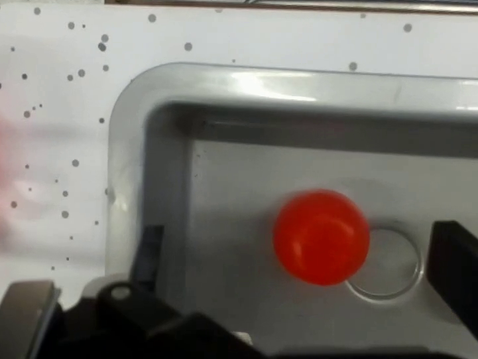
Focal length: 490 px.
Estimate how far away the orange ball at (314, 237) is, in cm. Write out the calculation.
Real size ≈ 4.2 cm
Opposite edges: (273, 237), (369, 237)
Size in the image = 369 − 273 = 96 px
Depth = focal length × real size / size in the image = 490 × 4.2 / 96 = 21.4 cm
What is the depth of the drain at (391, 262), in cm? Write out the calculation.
Real size ≈ 3.8 cm
Opposite edges: (373, 301), (405, 234)
Size in the image = √((405 − 373)² + (301 − 234)²) = 74 px
Depth = focal length × real size / size in the image = 490 × 3.8 / 74 = 25.2 cm
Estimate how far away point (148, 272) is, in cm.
12.5
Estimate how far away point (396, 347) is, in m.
0.246
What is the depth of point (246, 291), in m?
0.254
